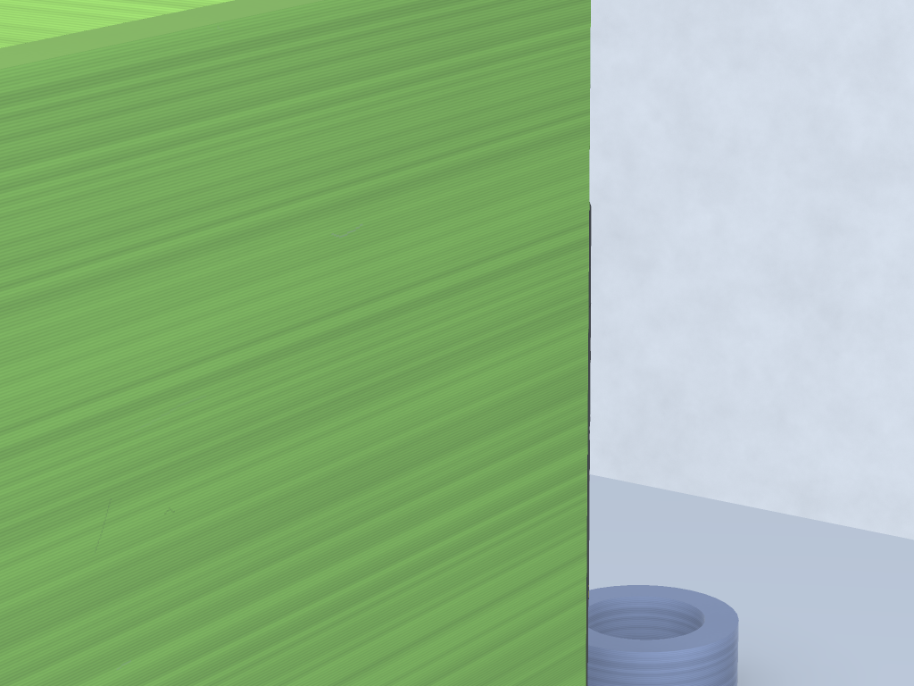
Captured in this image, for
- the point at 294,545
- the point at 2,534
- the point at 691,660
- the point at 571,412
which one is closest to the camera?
the point at 2,534

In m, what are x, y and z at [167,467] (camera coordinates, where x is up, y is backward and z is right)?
(-0.018, -0.434, -0.043)

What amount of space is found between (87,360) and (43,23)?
170 millimetres

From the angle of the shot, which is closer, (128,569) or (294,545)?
(128,569)

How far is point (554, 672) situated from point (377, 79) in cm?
12.8

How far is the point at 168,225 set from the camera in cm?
42.6

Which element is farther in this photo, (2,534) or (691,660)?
(691,660)

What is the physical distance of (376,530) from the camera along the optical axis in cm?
48.2

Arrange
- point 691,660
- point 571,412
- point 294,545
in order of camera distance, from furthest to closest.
point 691,660, point 571,412, point 294,545

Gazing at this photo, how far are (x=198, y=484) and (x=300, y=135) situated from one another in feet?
0.181

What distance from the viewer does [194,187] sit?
430 millimetres

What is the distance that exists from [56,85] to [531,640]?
168mm

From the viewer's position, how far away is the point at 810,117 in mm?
3136

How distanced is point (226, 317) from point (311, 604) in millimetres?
55

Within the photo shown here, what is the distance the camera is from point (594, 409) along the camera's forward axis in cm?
332.3

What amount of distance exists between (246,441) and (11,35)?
0.517 feet

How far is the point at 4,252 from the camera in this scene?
0.398 m

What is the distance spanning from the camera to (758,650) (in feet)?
2.598

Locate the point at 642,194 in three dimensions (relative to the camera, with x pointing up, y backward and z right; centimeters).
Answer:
(16.3, -323.6, 20.3)

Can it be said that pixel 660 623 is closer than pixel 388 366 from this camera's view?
No

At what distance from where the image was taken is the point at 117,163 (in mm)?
415

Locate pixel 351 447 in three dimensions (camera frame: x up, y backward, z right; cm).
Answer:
(-1.7, -47.3, -1.7)

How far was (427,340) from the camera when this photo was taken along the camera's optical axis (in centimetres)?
48.7
